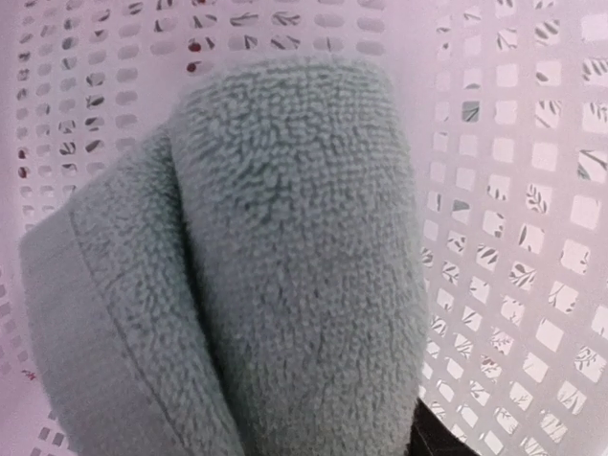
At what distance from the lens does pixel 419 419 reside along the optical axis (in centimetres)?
6.4

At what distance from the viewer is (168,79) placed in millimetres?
113

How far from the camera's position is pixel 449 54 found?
0.11 metres

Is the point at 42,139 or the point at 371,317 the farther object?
the point at 42,139

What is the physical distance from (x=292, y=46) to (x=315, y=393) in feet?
0.37

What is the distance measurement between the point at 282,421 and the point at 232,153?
49 mm

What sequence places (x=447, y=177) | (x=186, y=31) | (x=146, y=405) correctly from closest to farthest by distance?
(x=146, y=405), (x=186, y=31), (x=447, y=177)

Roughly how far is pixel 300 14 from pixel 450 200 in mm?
98

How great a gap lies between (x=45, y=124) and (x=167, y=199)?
4.59 inches

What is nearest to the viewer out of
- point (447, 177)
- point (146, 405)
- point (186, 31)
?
point (146, 405)

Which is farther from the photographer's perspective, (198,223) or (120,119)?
(120,119)

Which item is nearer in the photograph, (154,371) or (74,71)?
(154,371)

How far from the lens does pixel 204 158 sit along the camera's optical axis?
0.173 feet

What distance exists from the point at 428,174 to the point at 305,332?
98 millimetres

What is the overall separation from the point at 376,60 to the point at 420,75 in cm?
1.9

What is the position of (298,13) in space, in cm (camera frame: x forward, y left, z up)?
(10.7, 0.2, 8.2)

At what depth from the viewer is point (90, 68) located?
0.11 m

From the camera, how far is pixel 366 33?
0.11 meters

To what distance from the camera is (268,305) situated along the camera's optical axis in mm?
54

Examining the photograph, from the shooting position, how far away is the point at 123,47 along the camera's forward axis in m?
0.11

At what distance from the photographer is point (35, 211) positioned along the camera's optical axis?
0.12 metres

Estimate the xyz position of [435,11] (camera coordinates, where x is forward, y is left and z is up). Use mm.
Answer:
(107, -55, 89)

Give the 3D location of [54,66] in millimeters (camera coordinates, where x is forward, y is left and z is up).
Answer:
(105, 113, 73)
